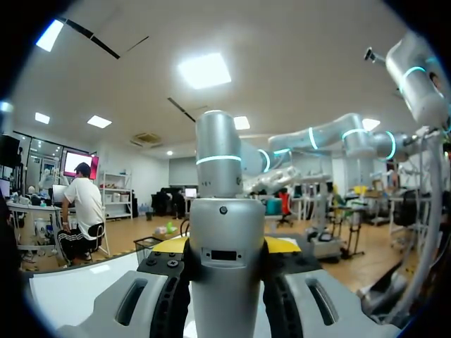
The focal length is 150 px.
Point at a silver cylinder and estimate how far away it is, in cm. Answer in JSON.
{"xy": [218, 155], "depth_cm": 29.4}
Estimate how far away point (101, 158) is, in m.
3.414
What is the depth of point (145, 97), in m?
2.111
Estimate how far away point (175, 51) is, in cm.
127.9
